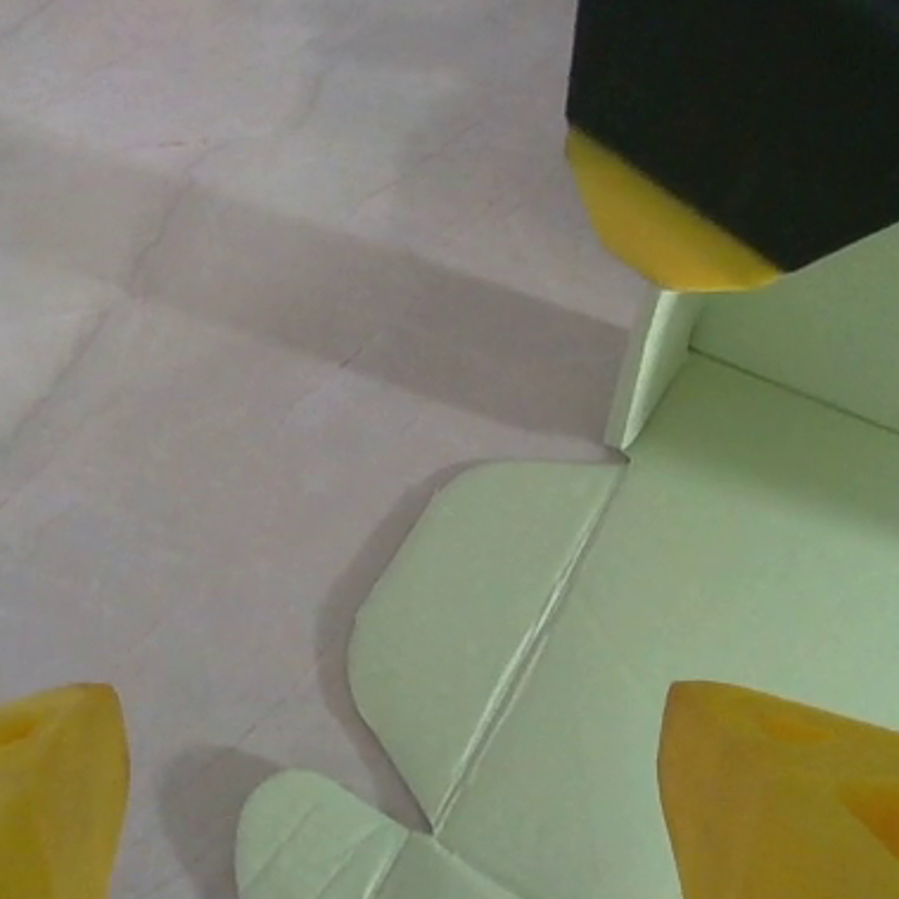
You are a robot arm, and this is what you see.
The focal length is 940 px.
With the gripper as reference, the paper box seen at (x=753, y=570) sits to the right.
The forward offset of the paper box seen at (x=753, y=570) from the gripper's fingertips along the tool axis is 107 mm.
